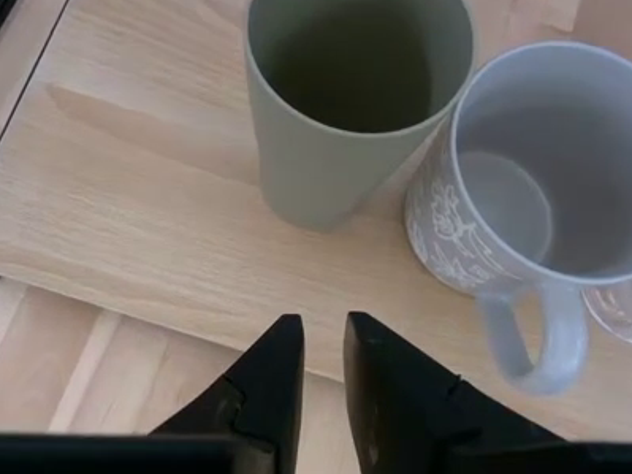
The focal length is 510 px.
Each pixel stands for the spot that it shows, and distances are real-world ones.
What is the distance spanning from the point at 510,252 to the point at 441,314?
3.62 inches

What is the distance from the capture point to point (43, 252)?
25.8 cm

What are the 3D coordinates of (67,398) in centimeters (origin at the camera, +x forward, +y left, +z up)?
(27.9, 14.2, -9.2)

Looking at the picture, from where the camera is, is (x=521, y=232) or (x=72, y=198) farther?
(x=521, y=232)

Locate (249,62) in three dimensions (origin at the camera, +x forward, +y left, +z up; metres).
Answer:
(0.158, 0.021, 0.054)

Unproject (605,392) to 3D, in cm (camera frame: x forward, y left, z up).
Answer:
(28.0, -15.3, -8.2)

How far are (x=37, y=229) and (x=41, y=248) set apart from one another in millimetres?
11

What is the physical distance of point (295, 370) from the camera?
7.7cm

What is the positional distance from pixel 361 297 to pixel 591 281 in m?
0.11

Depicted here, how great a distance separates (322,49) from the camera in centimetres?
20.7

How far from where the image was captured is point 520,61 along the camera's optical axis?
225mm

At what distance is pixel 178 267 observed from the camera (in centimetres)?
26.6

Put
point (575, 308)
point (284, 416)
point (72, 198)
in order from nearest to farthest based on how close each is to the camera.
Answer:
point (284, 416), point (575, 308), point (72, 198)

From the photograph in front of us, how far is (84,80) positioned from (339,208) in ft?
0.56

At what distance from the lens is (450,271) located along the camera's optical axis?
252 mm

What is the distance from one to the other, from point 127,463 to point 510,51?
0.738 feet

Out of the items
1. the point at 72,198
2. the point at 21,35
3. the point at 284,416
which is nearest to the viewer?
the point at 284,416

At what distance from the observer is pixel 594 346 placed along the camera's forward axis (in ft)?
0.94

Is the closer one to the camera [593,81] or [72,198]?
[593,81]

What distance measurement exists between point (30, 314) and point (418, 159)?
244mm

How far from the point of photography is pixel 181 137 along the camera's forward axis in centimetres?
28.6

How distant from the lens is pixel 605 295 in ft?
0.94

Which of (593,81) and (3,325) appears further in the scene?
(3,325)
